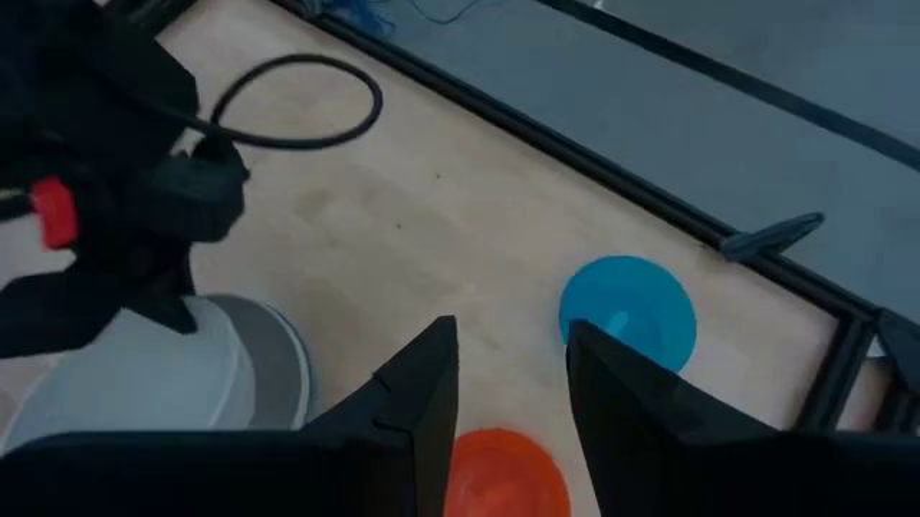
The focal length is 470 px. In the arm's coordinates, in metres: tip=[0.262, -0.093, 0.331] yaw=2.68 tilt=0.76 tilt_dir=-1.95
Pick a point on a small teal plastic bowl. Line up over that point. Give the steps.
Small teal plastic bowl: at (624, 293)
Going straight down, the gripper lands at: (500, 426)
Offset right in the picture ≈ 0.121 m
Offset up in the picture ≈ 0.120 m
Picture right, in the arm's axes = (cos(yaw), sin(yaw)) = (cos(2.68), sin(2.68)) = (-0.895, 0.445)
Picture up, in the arm's axes = (-sin(yaw), cos(yaw)) = (-0.445, -0.895)
Move = offset right · picture right + offset up · picture up = 0.121 · (-0.895, 0.445) + 0.120 · (-0.445, -0.895) = (-0.162, -0.054) m
New position = tip + move = (0.262, -0.093) + (-0.162, -0.054) = (0.100, -0.147) m
Length of the move = √((-0.162)² + (-0.054)²) = 0.171 m
Lined up already (within 0.02 m)? 0.171 ≥ 0.02, so no
